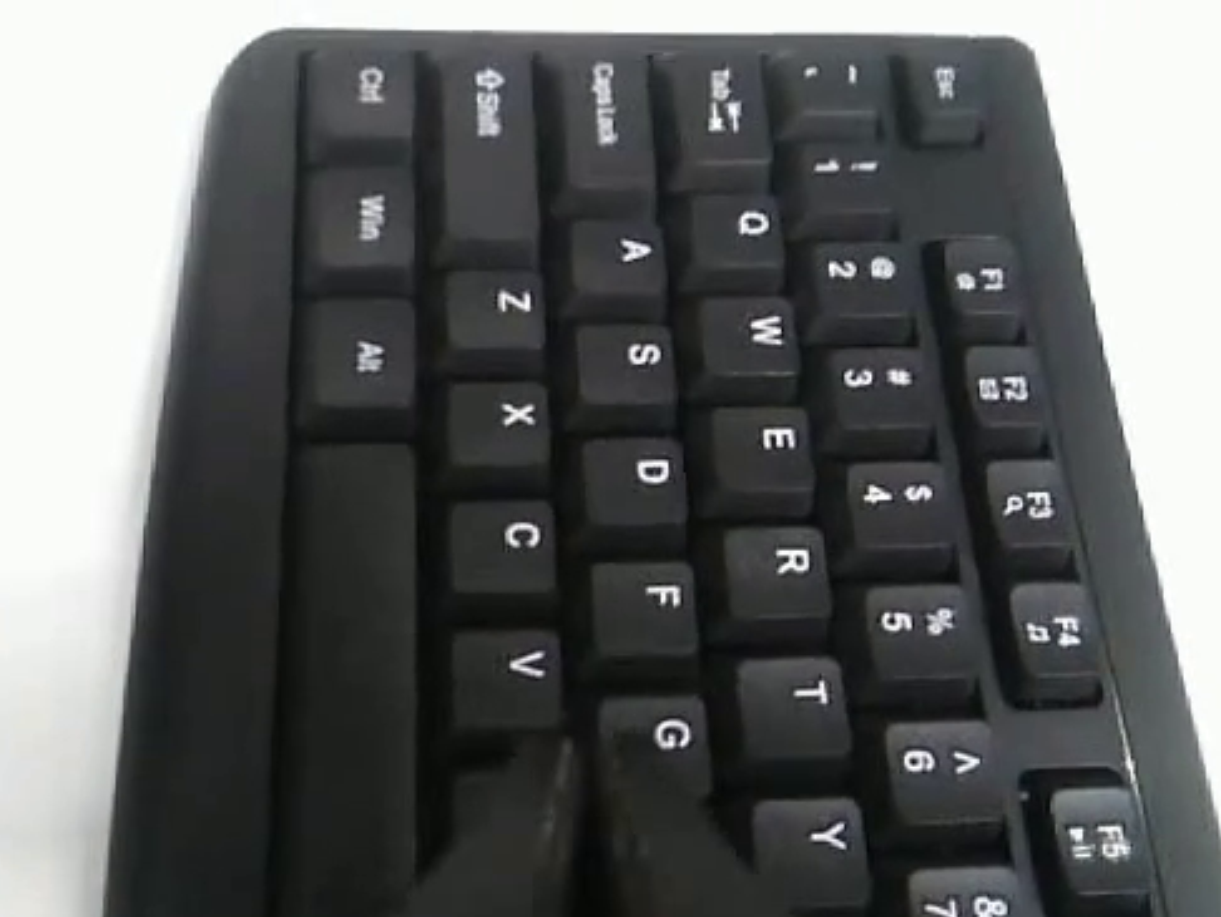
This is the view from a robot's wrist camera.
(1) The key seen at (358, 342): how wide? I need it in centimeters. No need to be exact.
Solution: It measures about 2 cm.
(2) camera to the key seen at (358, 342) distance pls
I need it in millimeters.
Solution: It's 180 mm away.
